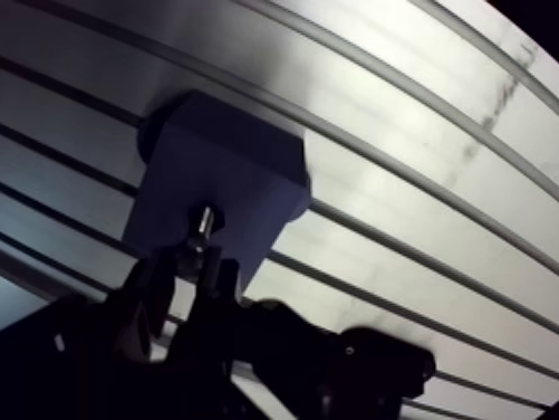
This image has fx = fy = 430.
Compute the depth of the spot at (439, 190) in camera coordinates. A rough figure will do.
28 cm
Say which is more distant from the camera: the spot at (252, 201) or the spot at (57, 107).
the spot at (57, 107)
Report the depth value at the spot at (270, 258). A rough figure will do.
31 cm
Is the spot at (85, 73) nearer the camera than the spot at (93, 217), or is it the reverse?
the spot at (85, 73)
Could you check if the spot at (455, 154) is closer to the camera than 60 cm? (yes/no)
yes
